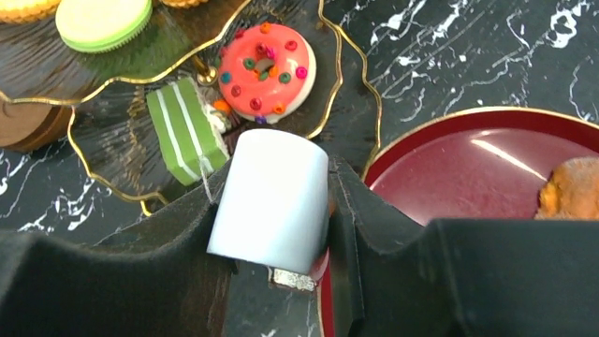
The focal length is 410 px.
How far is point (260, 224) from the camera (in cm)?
10.0
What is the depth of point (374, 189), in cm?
36.6
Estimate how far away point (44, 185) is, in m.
0.45
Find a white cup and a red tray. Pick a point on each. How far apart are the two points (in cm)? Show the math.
White cup: at (272, 215), depth: about 10.2 cm
Red tray: at (468, 166), depth: about 35.7 cm
Offset in the image plane: about 15.2 cm
Depth offset = 35.7 - 10.2 = 25.5 cm
Distance = sqrt(offset in the image plane^2 + depth offset^2) = sqrt(15.2^2 + 25.5^2) = 29.7 cm
